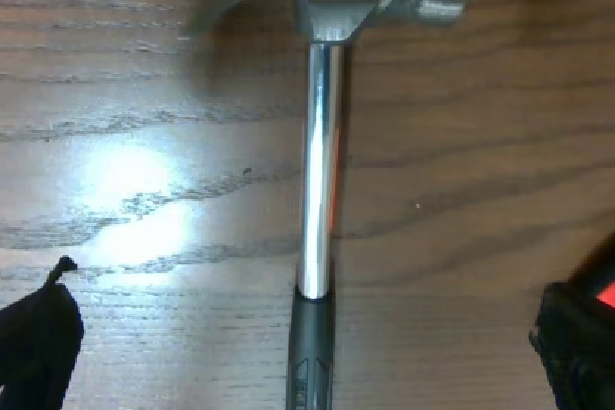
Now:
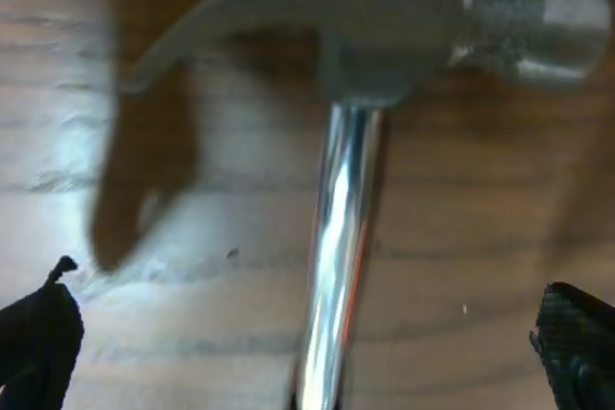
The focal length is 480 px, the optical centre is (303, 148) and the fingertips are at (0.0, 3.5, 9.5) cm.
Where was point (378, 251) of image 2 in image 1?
[351, 162]
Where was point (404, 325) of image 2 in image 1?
[376, 223]
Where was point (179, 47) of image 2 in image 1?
[210, 18]
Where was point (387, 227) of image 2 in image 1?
[356, 143]
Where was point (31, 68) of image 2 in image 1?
[112, 40]
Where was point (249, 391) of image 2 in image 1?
[263, 289]
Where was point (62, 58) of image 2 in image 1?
[133, 31]
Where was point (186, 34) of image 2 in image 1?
[214, 8]
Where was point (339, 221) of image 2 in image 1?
[321, 138]
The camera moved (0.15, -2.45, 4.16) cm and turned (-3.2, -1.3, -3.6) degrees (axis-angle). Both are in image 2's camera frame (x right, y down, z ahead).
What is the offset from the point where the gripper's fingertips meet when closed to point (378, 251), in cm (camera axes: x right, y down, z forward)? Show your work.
Same point in image 1: (351, 162)
Lens distortion: small
Corrected for the turn = (351, 162) rotated by (3.2, 1.3, 3.6) degrees = (362, 139)
Disparity in y = 139 − 251 = -112 px
Pixels from centre = 139 − 148 = -9 px
Depth = (focal length × move down − pixels from centre × move ahead) / disparity = (480 × (-2.45) − (-9) × 4.16) / (-112) = (-1176 − (-37.44)) / (-112) = -1138.56 / (-112) = 10.2 cm
Right of the camera = (x − centre x) × depth / focal length = (378 − 303) × 10.2 / 480 = 1.6 cm
Down from the camera = (y − centre y) × depth / focal length = (251 − 148) × 10.2 / 480 = 2.2 cm
Offset = (right, down, depth) − fingertips = (1.6, 2.2, 10.2) − (0.0, 3.5, 9.5) = (1.6, -1.3, 0.7) cm
Is that point where the fingertips would close? maybe
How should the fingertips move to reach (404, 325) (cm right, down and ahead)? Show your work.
Same point in image 1: (376, 223)
Lens distortion: small
Corrected for the turn = (376, 223) rotated by (3.2, 1.3, 3.6) degrees = (383, 201)
Disparity in y = 201 − 325 = -124 px
Pixels from centre = 201 − 148 = 53 px
Depth = (focal length × move down − pixels from centre × move ahead) / disparity = (480 × (-2.45) − 53 × 4.16) / (-124) = (-1176 − 220.48) / (-124) = -1396.48 / (-124) = 11.3 cm
Right of the camera = (x − centre x) × depth / focal length = (404 − 303) × 11.3 / 480 = 2.4 cm
Down from the camera = (y − centre y) × depth / focal length = (325 − 148) × 11.3 / 480 = 4.2 cm
Offset = (right, down, depth) − fingertips = (2.4, 4.2, 11.3) − (0.0, 3.5, 9.5) = (2.4, 0.7, 1.8) cm
Is that point where the fingertips would close? maybe
